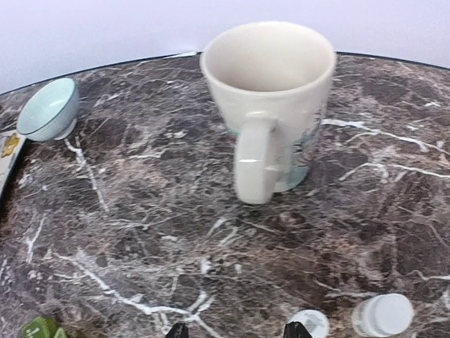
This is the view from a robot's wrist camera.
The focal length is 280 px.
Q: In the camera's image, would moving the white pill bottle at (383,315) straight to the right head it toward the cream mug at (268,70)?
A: no
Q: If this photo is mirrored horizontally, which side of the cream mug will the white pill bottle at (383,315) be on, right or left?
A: left
